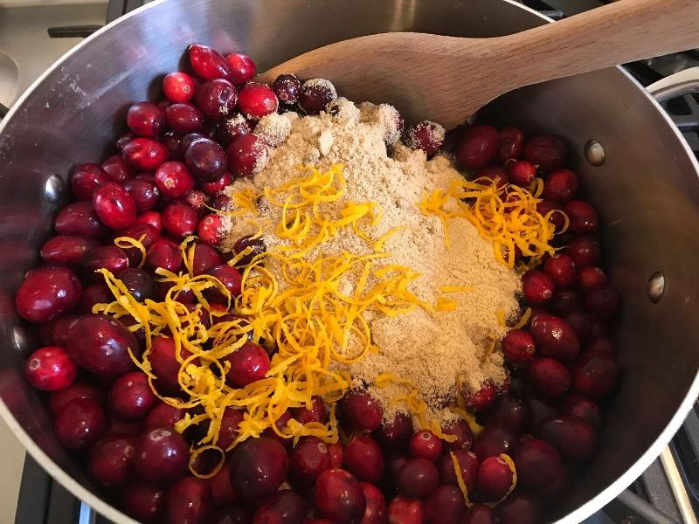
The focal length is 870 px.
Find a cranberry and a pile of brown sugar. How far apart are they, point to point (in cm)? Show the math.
Cranberry: pixel (101, 345), depth ≈ 26.6 cm
Pile of brown sugar: pixel (413, 248), depth ≈ 30.4 cm
Offset in the image plane ≈ 10.3 cm
Depth offset = 30.4 - 26.6 = 3.8 cm
Distance = √(offset in the image plane² + depth offset²) = √(10.3² + 3.8²) = 11.0 cm
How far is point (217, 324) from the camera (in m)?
0.287
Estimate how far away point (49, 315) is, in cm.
28.0
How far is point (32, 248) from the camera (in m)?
0.297
